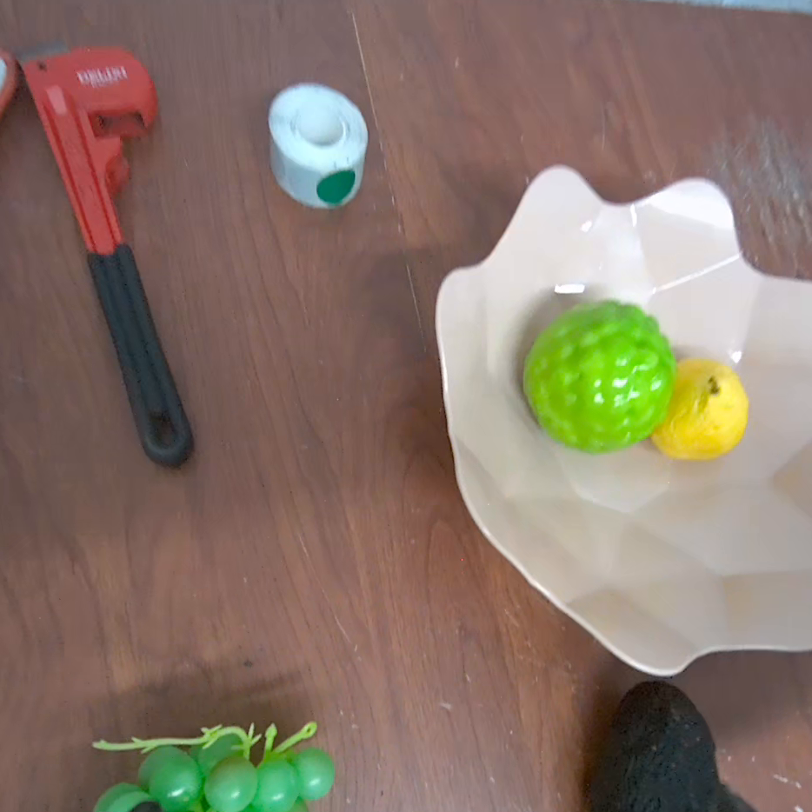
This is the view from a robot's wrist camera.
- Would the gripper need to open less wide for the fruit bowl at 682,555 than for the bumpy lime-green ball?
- No
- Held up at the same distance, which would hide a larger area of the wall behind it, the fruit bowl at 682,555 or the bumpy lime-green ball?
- The fruit bowl
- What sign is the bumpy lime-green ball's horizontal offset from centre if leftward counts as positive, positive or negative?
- Negative
